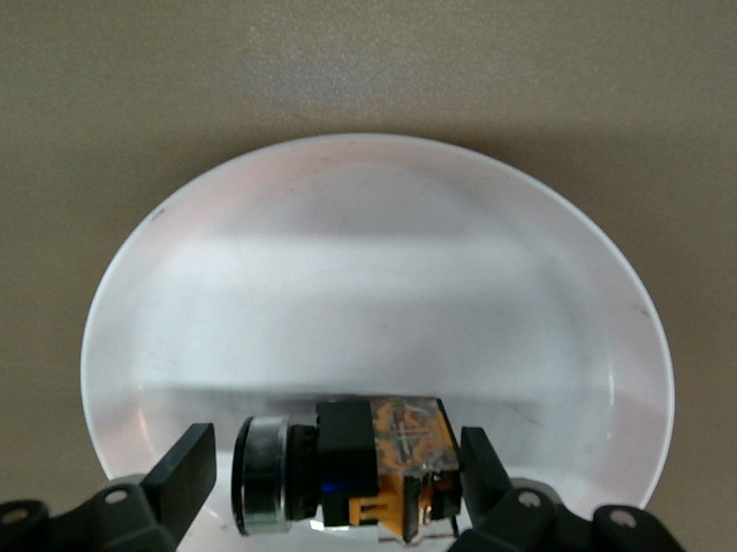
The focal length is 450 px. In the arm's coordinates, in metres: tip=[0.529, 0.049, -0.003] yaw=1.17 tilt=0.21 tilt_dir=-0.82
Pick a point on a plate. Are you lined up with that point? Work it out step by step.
Plate: pixel (339, 265)
Where the gripper would land: (342, 439)
Offset right in the picture ≈ 0.002 m
Offset up in the picture ≈ 0.067 m
Picture right, in the arm's axes = (cos(yaw), sin(yaw)) = (cos(1.17), sin(1.17)) = (0.390, 0.921)
Picture up, in the arm's axes = (-sin(yaw), cos(yaw)) = (-0.921, 0.390)
Move = offset right × picture right + offset up × picture up = 0.002 × (0.390, 0.921) + 0.067 × (-0.921, 0.390) = (-0.061, 0.028) m
Target = tip + move = (0.529, 0.049) + (-0.061, 0.028) = (0.468, 0.077) m
Length of the move = √((-0.061)² + 0.028²) = 0.067 m
Lined up (within 0.02 m)? 0.067 ≥ 0.02, so no
